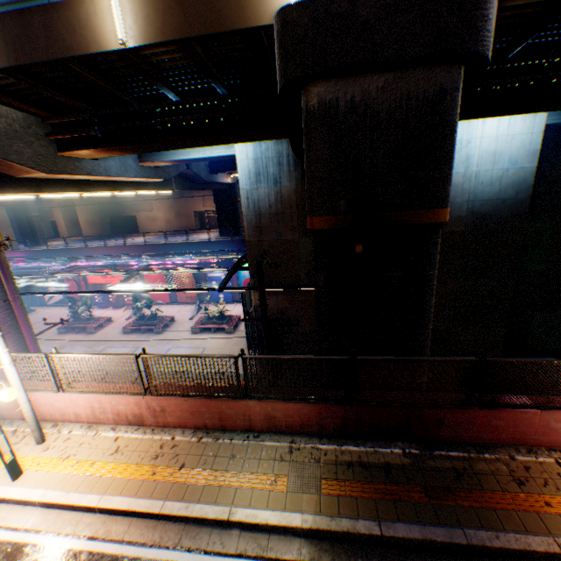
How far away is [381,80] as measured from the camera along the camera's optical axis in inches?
227

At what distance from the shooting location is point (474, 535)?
4738 millimetres

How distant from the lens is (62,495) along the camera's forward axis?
19.4 feet

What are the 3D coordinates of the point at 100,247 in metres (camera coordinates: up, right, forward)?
(3.74, -20.48, 31.89)

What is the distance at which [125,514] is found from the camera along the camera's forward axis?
560 centimetres

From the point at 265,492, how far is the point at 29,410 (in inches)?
241

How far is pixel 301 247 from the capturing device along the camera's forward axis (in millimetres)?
16750

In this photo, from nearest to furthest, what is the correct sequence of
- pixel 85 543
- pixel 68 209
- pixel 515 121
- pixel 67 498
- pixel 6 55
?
pixel 85 543
pixel 67 498
pixel 6 55
pixel 515 121
pixel 68 209

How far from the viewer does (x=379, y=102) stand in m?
5.89

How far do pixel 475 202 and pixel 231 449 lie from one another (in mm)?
16217

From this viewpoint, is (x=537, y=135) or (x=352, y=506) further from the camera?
(x=537, y=135)

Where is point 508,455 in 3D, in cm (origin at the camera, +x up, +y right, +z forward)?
(-376, 491, 604)

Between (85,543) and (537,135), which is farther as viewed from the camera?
(537,135)

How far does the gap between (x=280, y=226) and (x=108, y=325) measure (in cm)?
2256

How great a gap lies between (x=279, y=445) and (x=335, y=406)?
1658 millimetres

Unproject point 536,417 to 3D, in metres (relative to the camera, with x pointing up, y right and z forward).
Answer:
(-2.90, 5.42, 5.93)

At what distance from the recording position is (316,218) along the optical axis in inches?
270

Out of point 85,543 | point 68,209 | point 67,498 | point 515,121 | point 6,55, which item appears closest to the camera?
point 85,543

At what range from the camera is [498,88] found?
8898 millimetres

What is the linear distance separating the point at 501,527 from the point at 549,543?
63 centimetres

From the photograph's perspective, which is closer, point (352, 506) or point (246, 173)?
point (352, 506)

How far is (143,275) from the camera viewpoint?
32.3m

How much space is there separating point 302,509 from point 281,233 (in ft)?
44.0
